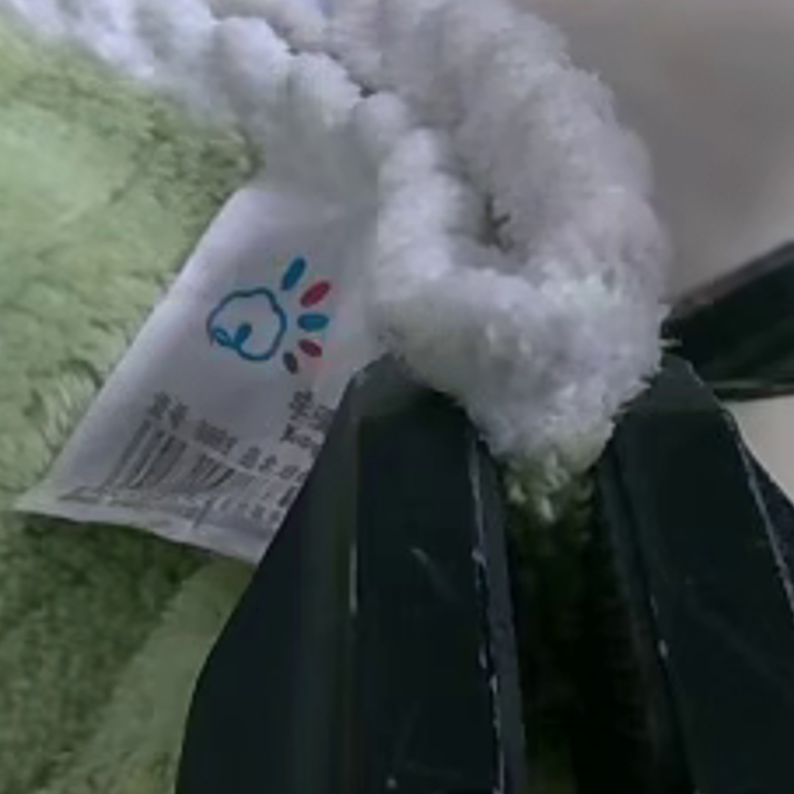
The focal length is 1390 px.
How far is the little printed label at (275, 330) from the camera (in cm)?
11.9
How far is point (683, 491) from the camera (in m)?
0.071
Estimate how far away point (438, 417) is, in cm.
7.6
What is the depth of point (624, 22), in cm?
24.6
